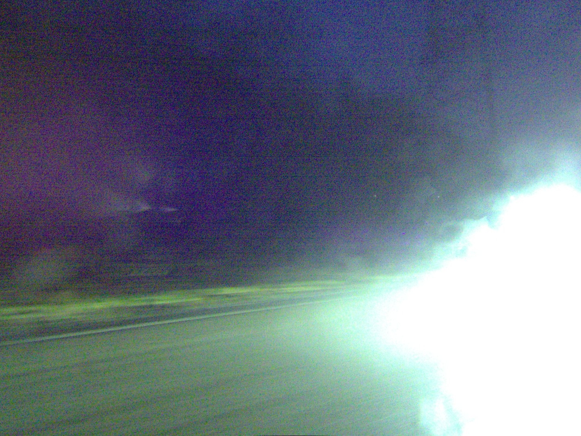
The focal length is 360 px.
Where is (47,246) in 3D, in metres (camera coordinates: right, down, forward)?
(-5.67, 0.64, 8.44)

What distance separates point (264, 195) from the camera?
41.2 feet

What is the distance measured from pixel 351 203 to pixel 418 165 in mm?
3598

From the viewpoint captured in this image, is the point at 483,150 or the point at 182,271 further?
the point at 483,150

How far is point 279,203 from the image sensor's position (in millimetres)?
14795

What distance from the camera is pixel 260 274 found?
371 inches

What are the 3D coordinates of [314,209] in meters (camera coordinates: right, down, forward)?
(1.03, -0.35, 15.31)

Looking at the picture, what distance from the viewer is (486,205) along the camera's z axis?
22.0 m

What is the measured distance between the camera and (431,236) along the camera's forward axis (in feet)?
53.7

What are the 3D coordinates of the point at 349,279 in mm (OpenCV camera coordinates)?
(1559, 1548, 9353)

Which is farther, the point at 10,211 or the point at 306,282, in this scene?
the point at 10,211

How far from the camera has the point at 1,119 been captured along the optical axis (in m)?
8.50

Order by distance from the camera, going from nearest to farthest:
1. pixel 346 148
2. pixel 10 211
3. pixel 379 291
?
1. pixel 379 291
2. pixel 10 211
3. pixel 346 148

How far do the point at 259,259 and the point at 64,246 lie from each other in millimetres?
5009

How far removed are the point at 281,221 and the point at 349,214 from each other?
3.84 meters

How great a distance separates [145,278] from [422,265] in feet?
30.5

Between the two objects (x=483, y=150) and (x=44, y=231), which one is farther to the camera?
(x=483, y=150)

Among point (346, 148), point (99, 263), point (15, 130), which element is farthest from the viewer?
point (346, 148)

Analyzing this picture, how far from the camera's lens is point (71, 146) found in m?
9.34

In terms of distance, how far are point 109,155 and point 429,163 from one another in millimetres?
14710

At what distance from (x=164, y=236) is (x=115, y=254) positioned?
5.31 ft

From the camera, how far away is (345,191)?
49.4ft

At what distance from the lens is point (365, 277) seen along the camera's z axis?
31.4 ft
